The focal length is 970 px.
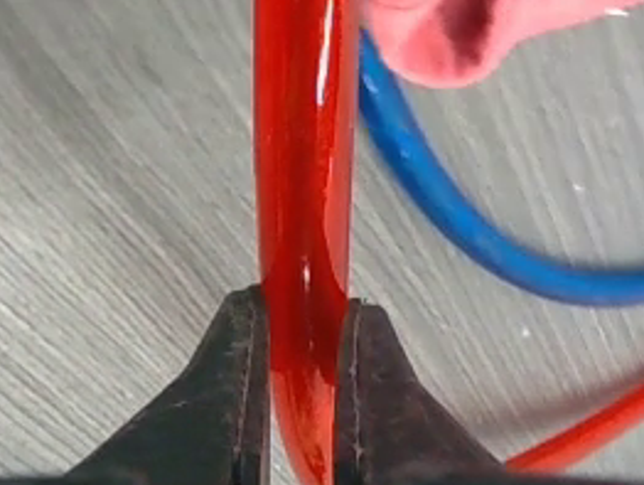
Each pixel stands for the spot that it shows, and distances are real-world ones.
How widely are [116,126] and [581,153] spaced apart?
0.547 feet

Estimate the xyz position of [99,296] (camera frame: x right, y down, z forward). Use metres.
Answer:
(-0.052, 0.012, 0.224)

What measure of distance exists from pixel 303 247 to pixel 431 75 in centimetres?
10.5

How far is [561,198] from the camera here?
1.042ft

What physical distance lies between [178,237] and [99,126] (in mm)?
37

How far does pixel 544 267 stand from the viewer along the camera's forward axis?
0.316m

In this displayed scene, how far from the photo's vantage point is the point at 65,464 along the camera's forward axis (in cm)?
23.9

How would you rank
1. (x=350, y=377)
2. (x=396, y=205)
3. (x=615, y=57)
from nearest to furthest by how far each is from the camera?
(x=350, y=377) < (x=396, y=205) < (x=615, y=57)

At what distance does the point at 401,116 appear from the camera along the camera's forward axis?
0.801 ft

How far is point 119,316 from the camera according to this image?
230 mm

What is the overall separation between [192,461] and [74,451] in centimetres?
16.6

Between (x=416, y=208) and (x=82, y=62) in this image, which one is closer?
(x=82, y=62)

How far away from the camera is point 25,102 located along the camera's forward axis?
0.193 metres

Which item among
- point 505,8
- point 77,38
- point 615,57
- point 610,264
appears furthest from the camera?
point 610,264

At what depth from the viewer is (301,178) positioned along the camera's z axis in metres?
0.124

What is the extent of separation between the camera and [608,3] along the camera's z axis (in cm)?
26.4

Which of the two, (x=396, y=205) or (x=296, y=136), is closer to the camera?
(x=296, y=136)

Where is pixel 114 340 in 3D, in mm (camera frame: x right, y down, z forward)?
(-50, 24, 232)

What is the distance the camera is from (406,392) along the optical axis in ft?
0.342

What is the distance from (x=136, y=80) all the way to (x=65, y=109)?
0.056 feet

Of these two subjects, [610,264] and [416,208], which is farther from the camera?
[610,264]

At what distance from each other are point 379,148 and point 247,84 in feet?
0.150

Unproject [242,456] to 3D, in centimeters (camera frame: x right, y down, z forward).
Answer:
(-0.7, 1.9, 8.7)
